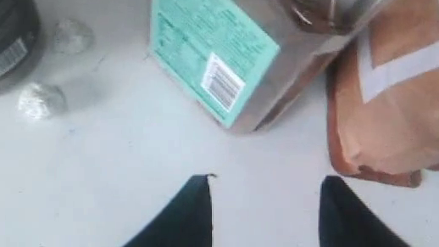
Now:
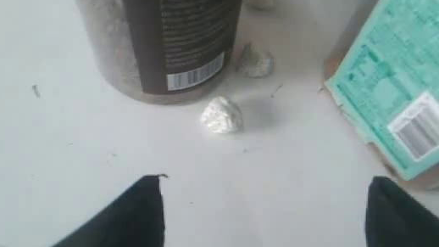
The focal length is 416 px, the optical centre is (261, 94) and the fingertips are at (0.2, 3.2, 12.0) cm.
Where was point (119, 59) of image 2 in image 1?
out of view
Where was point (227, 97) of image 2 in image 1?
[40, 82]
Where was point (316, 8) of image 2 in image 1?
out of view
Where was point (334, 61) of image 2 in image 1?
[147, 28]
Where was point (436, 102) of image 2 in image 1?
[221, 61]
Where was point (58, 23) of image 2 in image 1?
out of view
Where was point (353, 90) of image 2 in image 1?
[168, 54]
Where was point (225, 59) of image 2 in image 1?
[27, 44]
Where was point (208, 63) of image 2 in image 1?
[2, 53]
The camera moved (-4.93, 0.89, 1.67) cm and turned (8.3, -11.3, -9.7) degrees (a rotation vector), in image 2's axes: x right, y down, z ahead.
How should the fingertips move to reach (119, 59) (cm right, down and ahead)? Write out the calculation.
Match in image 1: out of view, so can't triangulate
Depth by eye ≈ 17.8 cm
Right of the camera = (x - centre x) × depth / focal length = (119 - 261) × 17.8 / 416 = -6.1 cm
Down from the camera = (y - centre y) × depth / focal length = (59 - 94) × 17.8 / 416 = -1.5 cm
Offset = (right, down, depth) - fingertips = (-6.1, -1.5, 17.8) - (0.2, 3.2, 12.0) = (-6.3, -4.7, 5.8) cm
Between the fingers? no
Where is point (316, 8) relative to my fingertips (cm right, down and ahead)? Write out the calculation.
Match in image 1: out of view, so can't triangulate
Depth by eye ≈ 26.6 cm
Right of the camera = (x - centre x) × depth / focal length = (316 - 261) × 26.6 / 416 = 3.5 cm
Down from the camera = (y - centre y) × depth / focal length = (8 - 94) × 26.6 / 416 = -5.5 cm
Offset = (right, down, depth) - fingertips = (3.5, -5.5, 26.6) - (0.2, 3.2, 12.0) = (3.3, -8.7, 14.6) cm
Between the fingers? no
